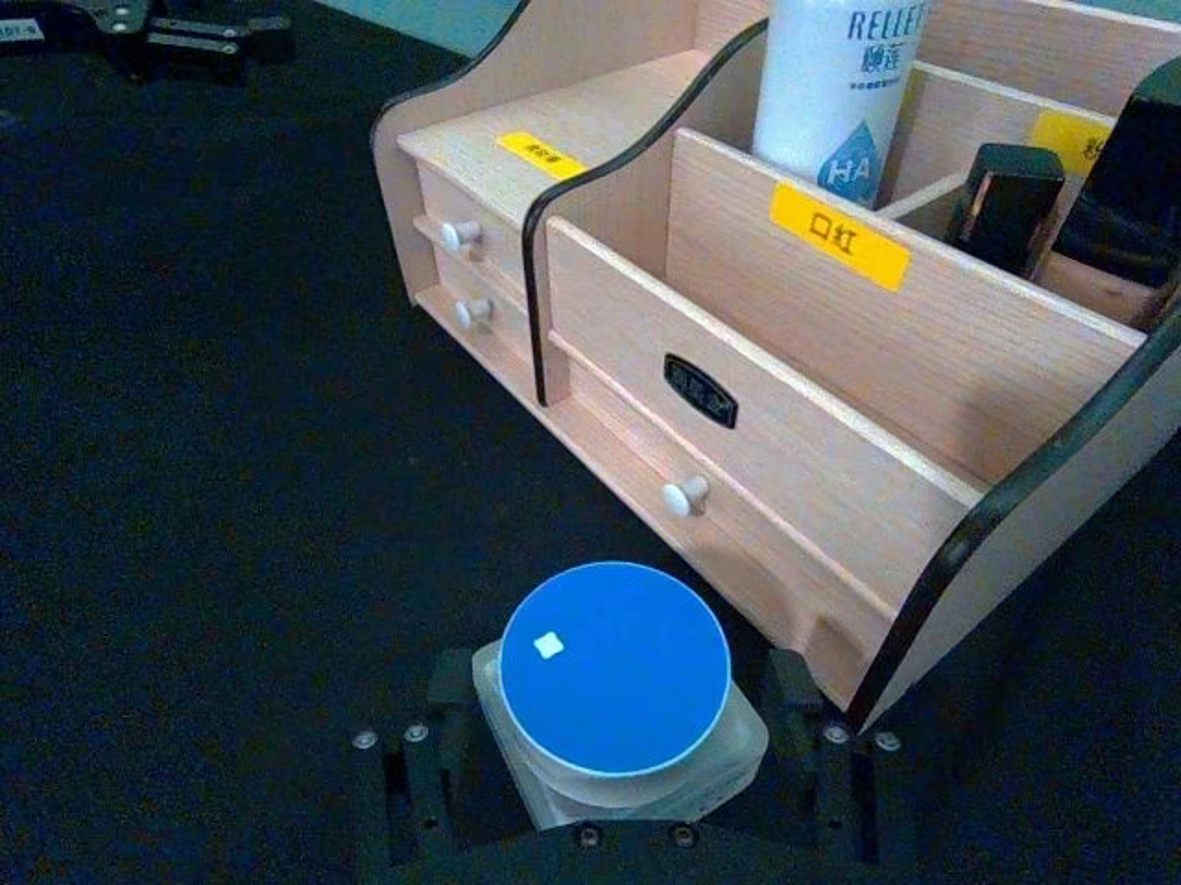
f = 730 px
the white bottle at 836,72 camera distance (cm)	20.8
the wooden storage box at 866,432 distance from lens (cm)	16.6
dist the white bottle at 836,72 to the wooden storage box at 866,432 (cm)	11.3
